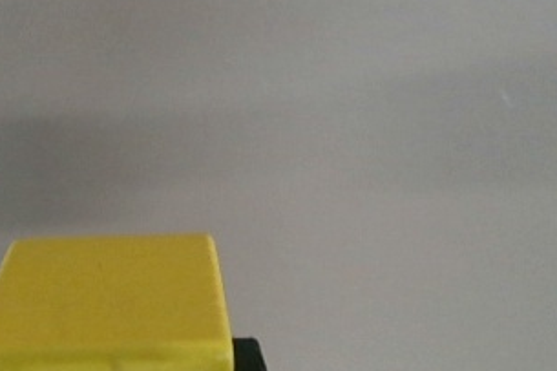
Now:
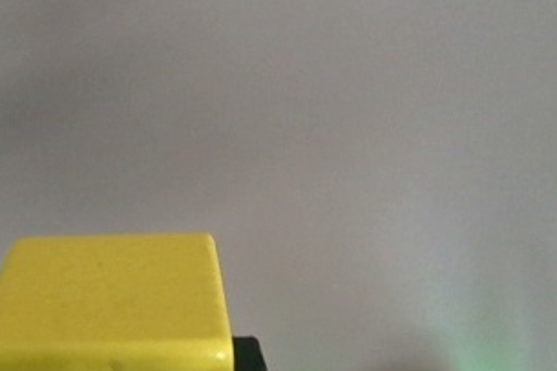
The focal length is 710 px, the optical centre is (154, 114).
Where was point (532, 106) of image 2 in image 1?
out of view
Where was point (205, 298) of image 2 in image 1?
moved
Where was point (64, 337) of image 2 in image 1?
moved
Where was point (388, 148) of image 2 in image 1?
out of view
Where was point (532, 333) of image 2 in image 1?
out of view
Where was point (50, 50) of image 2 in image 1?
out of view
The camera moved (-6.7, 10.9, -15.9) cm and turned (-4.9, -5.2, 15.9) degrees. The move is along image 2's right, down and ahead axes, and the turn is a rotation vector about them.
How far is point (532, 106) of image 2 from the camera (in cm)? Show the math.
Match in image 1: out of view, so can't triangulate
Depth by eye ≈ 51.4 cm
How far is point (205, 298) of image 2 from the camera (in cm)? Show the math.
Match in image 1: it moved, so can't triangulate
Depth by eye ≈ 13.7 cm
